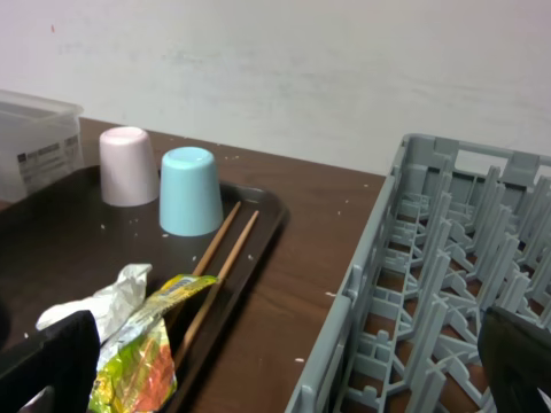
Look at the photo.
i need the depth for pixel <332, 21>
53.4 centimetres

Compute the depth of pixel <107, 29> in camera coordinates.
66.7 centimetres

Is it pixel <49, 391> or pixel <387, 95> that's closer to the camera?
Pixel <49, 391>

how far away is pixel <486, 270> from the camera in this shot
35.8 centimetres

Please determine how far apart pixel <387, 95> and pixel <49, 391> are.
56.2 centimetres

What depth would a depth sensor at the camera report for pixel <176, 43>?
63.4 centimetres

